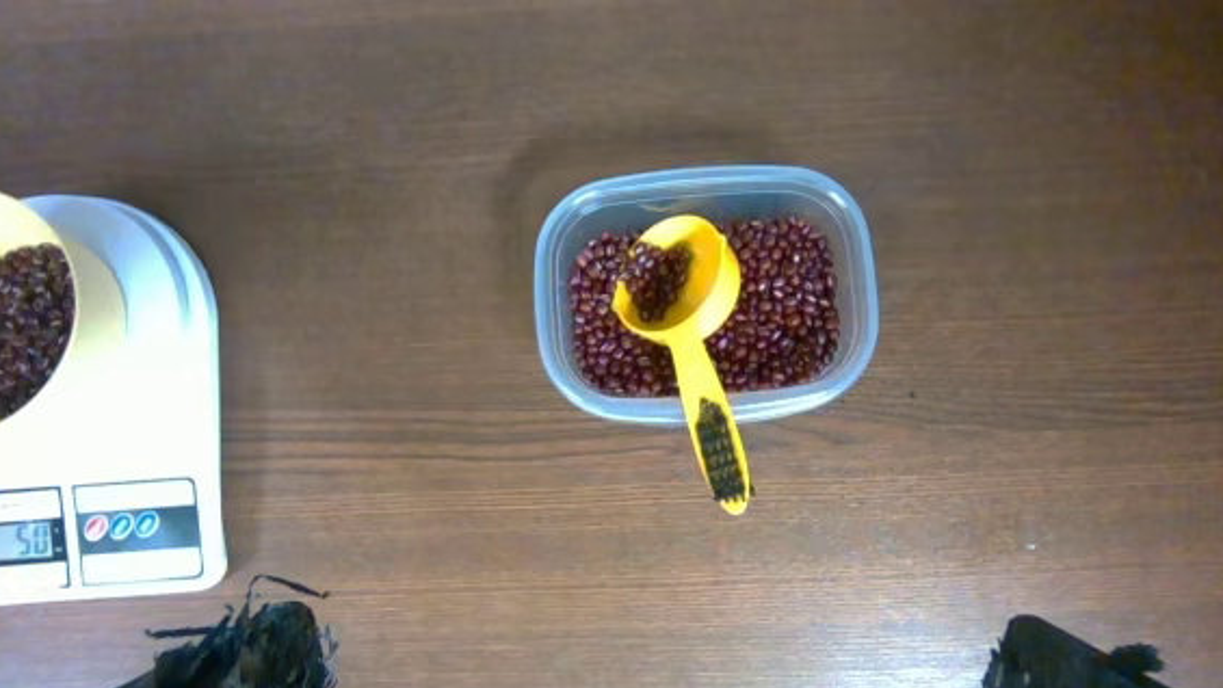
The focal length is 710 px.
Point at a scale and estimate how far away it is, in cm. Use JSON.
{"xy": [100, 518], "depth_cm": 37.9}
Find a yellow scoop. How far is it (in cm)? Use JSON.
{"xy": [706, 299], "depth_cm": 33.2}
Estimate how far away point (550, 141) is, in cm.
41.9
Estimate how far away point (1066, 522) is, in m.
0.389
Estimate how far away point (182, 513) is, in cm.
37.9
